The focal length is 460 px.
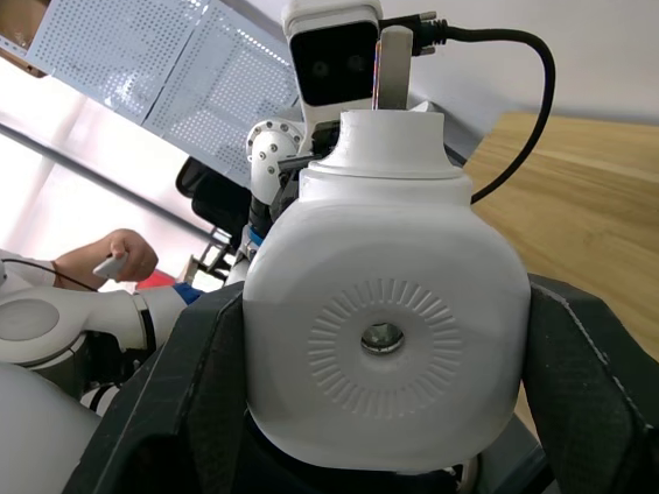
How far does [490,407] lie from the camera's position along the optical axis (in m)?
0.09

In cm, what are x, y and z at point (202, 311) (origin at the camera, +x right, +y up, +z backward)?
(-2.3, -1.2, -8.3)

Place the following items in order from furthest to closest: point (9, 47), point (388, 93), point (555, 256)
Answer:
point (9, 47)
point (555, 256)
point (388, 93)

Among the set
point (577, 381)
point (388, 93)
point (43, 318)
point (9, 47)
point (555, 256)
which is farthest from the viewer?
point (9, 47)

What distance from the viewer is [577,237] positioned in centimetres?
44.1

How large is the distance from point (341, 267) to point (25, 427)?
22.2cm

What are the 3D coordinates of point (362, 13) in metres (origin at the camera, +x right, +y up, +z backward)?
(0.015, 0.107, -0.205)

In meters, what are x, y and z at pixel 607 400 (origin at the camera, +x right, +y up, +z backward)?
(0.039, -0.021, -0.062)

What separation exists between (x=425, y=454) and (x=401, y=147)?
0.203 ft

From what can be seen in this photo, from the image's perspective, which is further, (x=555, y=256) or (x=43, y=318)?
(x=555, y=256)

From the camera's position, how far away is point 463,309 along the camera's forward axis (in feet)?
0.28

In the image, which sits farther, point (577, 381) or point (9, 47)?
point (9, 47)

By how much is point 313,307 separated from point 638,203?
1.389 feet

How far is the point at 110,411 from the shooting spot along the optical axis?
0.06m

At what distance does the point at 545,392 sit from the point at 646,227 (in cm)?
38.0

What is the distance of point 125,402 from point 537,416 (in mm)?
73

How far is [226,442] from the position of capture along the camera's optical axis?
2.97 inches

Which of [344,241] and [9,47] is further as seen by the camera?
[9,47]

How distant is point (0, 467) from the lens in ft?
0.67

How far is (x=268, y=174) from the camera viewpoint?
1.103 feet

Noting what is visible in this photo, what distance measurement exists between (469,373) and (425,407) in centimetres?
1.1

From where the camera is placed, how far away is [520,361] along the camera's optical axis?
0.09 meters

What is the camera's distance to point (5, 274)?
33.6 cm
